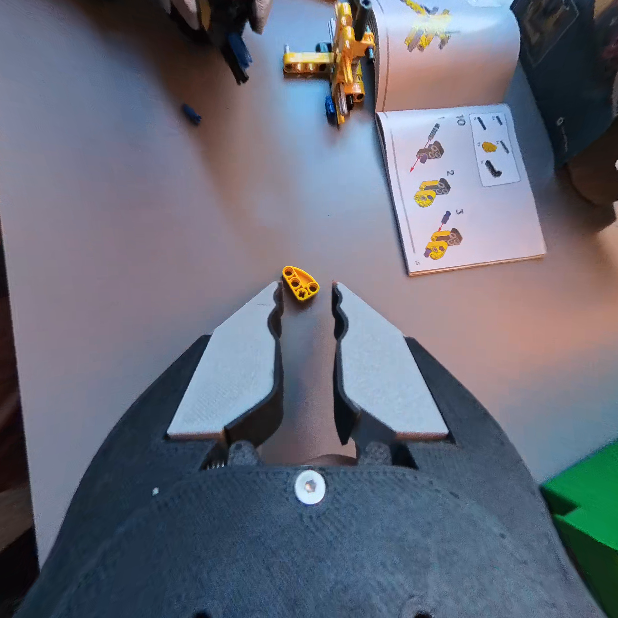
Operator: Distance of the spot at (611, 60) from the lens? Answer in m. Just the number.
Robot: 0.156
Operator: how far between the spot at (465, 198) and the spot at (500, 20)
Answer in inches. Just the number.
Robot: 4.7
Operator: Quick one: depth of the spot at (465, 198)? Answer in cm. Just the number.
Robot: 18.2
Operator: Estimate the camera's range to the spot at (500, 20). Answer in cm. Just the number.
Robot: 17.6
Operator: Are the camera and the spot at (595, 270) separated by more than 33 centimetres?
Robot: Nope
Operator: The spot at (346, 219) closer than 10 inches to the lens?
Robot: Yep
